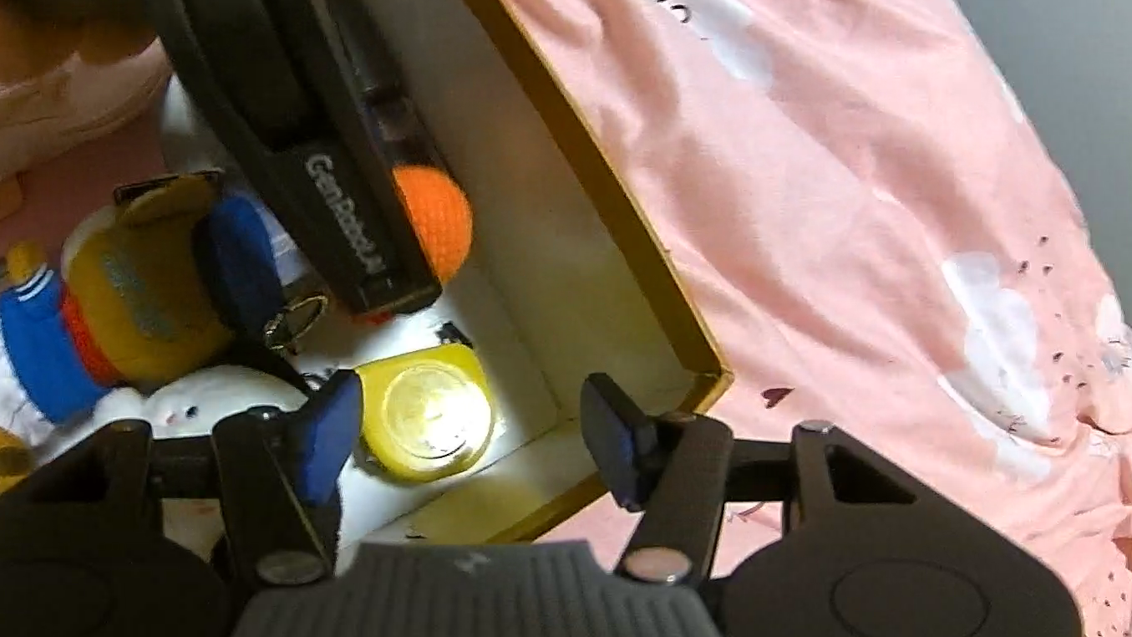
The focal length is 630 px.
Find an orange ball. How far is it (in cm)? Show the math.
Location: (437, 204)
Edges: (419, 165), (462, 265)
Apparent size = √((462 − 419)² + (265 − 165)²) = 109 px
True size ≈ 3.5 cm
Distance from the camera = focal length × true size ÷ apparent size = 630 × 3.5 ÷ 109 = 20.2 cm
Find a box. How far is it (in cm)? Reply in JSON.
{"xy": [567, 287], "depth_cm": 21.1}
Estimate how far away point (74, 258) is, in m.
0.166
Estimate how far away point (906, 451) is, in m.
0.295
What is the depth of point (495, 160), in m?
0.219
